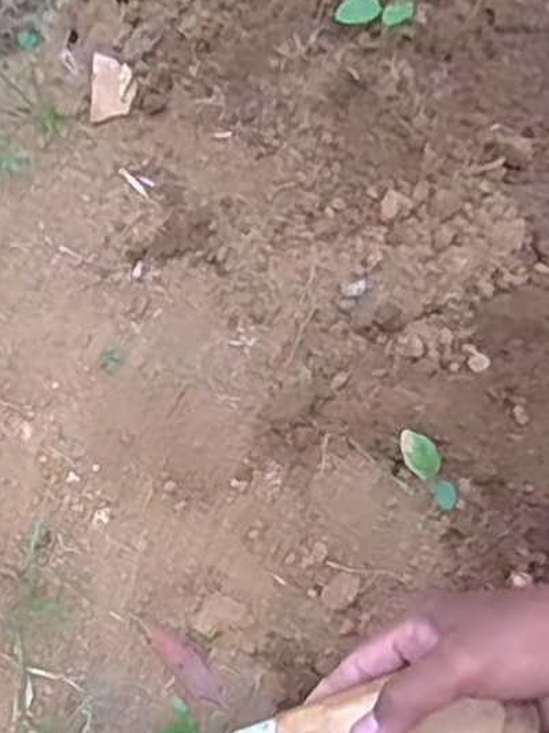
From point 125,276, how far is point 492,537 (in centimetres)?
31.7

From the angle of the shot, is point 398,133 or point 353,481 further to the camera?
point 398,133

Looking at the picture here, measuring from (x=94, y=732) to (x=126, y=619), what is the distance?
0.254ft

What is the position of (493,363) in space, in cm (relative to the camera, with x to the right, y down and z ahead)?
(15.8, 0.1, 70.2)

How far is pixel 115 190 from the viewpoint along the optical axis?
0.715 meters

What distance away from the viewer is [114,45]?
0.796 metres

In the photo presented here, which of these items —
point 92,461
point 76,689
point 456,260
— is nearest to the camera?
point 76,689

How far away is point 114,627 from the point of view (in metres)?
0.593

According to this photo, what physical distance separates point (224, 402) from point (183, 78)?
292mm

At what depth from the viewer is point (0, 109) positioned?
0.778 metres

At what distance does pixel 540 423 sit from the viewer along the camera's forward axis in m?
0.688

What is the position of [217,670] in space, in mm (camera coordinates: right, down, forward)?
(-37, 202, 586)

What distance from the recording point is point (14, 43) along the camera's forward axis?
0.851 meters

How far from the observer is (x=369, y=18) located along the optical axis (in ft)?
2.363

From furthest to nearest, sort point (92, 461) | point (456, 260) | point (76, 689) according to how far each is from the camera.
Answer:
point (456, 260), point (92, 461), point (76, 689)

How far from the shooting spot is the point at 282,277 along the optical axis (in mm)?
673

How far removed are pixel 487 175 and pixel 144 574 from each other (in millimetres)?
393

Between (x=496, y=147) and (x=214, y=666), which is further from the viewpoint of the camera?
(x=496, y=147)

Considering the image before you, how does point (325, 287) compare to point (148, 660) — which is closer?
point (148, 660)

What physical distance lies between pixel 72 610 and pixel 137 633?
0.157ft

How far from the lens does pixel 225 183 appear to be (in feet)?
2.374

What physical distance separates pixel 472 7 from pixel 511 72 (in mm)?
113

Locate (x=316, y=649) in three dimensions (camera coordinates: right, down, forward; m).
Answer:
(0.028, 0.188, 0.593)
